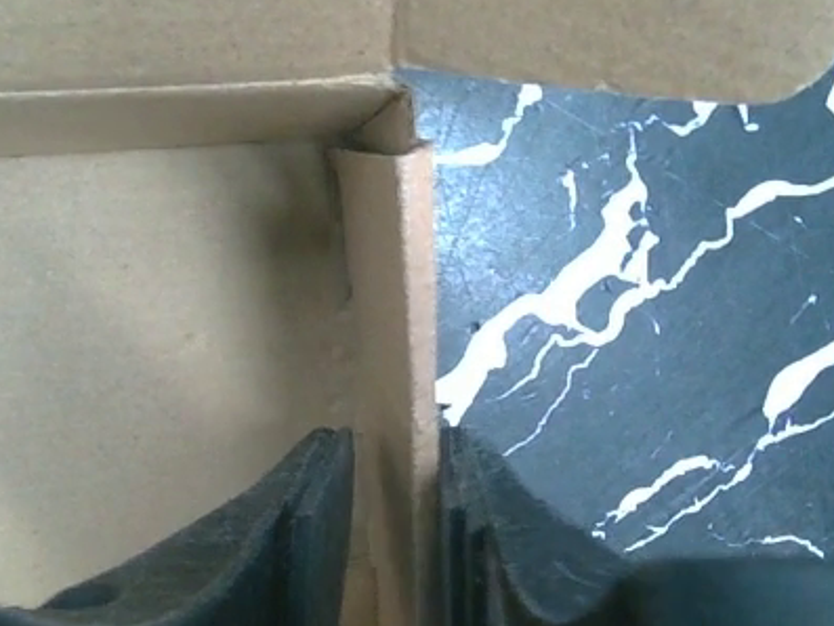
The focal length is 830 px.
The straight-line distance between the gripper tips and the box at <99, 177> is 7.0 cm.
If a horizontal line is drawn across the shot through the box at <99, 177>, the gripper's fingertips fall below it.
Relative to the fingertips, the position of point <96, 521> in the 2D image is lower.
